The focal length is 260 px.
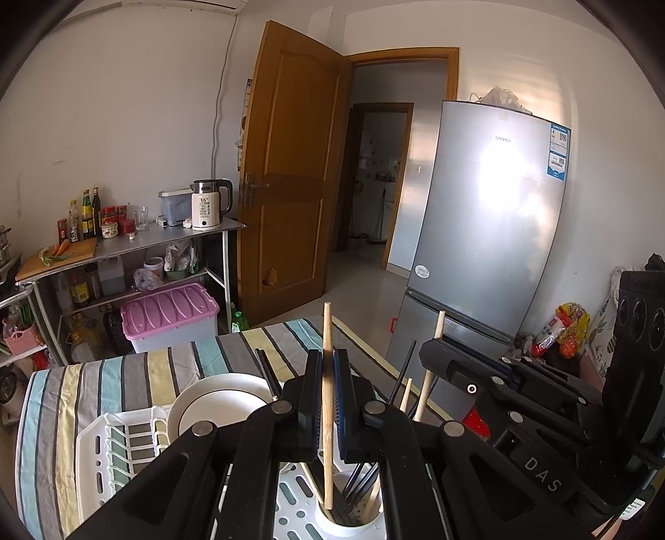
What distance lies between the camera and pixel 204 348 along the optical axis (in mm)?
438

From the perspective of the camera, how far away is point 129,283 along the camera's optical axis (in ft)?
3.681

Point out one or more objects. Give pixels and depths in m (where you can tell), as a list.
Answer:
- grey fridge (491, 233): 0.710 m
- white bowl (216, 407): 0.266 m
- striped tablecloth (83, 382)
- wooden chopstick (327, 399)
- metal shelf (137, 245): 0.863 m
- white dish rack (121, 449)

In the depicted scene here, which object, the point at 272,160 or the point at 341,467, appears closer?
the point at 341,467

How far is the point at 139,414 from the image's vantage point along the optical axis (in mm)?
268

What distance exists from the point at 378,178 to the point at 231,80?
283.0 centimetres

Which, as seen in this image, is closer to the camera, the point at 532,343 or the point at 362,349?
the point at 362,349

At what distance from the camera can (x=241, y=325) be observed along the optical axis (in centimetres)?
141.8

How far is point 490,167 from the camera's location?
0.643 m

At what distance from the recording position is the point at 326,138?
1.487m

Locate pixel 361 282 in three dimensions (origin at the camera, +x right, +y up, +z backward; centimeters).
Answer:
(32.6, 8.9, -259.3)

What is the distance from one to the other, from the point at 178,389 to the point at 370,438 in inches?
15.41

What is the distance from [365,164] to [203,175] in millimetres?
2617

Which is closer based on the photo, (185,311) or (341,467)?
(341,467)

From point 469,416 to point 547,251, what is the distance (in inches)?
33.55

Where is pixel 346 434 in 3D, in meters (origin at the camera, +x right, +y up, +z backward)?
(0.005, -0.044, -0.070)

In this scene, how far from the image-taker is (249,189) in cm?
125.4

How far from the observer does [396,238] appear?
2.856 m
